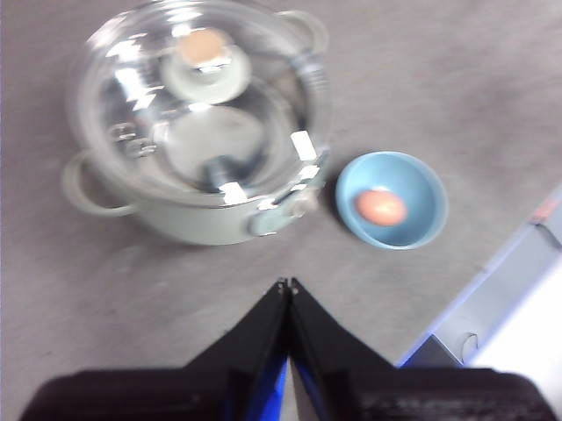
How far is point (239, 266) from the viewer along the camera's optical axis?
1.531 ft

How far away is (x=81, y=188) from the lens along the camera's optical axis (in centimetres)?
36.0

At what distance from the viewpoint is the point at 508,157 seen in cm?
55.0

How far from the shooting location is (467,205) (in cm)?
52.0

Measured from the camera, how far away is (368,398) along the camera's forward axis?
0.05 metres

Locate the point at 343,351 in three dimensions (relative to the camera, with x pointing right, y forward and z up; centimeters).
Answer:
(1.2, 8.4, -3.0)

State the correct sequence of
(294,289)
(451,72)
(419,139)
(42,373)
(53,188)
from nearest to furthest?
(294,289) < (42,373) < (53,188) < (419,139) < (451,72)

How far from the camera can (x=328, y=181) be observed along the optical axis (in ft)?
1.69

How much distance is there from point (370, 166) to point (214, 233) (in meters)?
0.20

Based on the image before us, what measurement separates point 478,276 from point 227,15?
16.50 inches

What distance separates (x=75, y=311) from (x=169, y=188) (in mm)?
199

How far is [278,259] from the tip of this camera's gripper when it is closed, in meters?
0.34

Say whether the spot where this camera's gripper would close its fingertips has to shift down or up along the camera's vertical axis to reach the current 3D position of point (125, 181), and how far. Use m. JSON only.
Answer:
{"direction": "up", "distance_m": 0.053}

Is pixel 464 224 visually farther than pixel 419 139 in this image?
No

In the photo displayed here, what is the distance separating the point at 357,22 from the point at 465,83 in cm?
18.5

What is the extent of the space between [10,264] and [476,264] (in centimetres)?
54.3

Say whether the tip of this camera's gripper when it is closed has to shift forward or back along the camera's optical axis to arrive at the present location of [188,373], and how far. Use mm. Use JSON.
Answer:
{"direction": "back", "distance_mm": 76}

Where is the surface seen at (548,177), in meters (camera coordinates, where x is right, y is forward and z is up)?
(0.354, 0.544, 0.046)

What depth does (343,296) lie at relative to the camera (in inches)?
18.36

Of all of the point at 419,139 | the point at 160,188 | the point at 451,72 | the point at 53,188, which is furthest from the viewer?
the point at 451,72

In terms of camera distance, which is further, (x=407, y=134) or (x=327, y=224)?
(x=407, y=134)

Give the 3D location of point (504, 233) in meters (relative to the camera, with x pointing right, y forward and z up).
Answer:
(0.276, 0.511, -0.029)

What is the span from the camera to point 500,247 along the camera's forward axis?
19.85 inches

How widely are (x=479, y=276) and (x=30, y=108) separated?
60.5cm

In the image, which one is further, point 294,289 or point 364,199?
point 364,199

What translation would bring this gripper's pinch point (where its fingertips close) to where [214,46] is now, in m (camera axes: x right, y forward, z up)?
(-0.061, 0.205, 0.166)

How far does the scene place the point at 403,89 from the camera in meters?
0.57
